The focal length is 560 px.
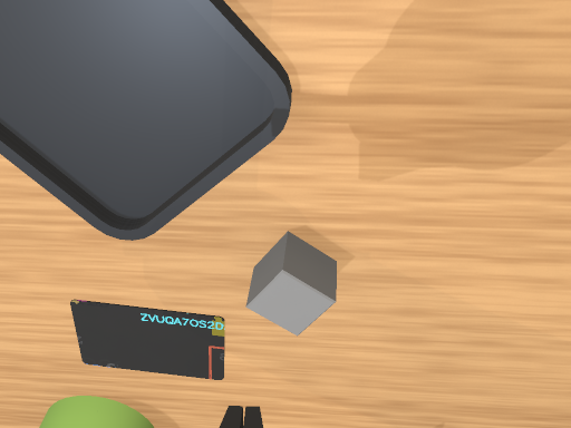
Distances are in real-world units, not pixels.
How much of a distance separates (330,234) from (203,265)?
0.068m

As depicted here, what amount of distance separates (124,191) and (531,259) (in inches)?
7.61

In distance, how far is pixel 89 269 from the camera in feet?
0.964

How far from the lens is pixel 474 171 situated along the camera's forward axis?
24.0 cm

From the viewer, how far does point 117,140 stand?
9.60 inches

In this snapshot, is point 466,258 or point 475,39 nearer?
point 475,39

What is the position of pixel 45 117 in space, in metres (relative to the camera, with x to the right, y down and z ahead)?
(-0.103, -0.041, 0.240)

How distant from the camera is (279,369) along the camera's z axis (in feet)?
1.074

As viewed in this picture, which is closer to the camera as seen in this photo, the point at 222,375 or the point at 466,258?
the point at 466,258

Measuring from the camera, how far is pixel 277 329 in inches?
12.12

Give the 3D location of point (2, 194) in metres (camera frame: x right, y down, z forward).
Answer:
(-0.136, -0.009, 0.270)

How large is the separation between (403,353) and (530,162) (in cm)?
13.0

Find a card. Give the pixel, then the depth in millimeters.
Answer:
[149,339], 321 millimeters

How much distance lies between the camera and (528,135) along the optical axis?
0.751 ft

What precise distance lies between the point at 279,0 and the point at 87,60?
0.264ft

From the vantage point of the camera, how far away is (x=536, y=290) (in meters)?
0.276

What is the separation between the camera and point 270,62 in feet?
0.692

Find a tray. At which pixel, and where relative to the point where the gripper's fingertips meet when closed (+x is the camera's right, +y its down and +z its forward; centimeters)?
(134,104), offset (-5.1, -10.6, 7.5)

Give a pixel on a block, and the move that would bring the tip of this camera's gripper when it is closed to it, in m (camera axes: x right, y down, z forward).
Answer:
(292, 284), offset (0.015, -0.029, 0.090)

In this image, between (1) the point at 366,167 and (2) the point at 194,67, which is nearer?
(2) the point at 194,67
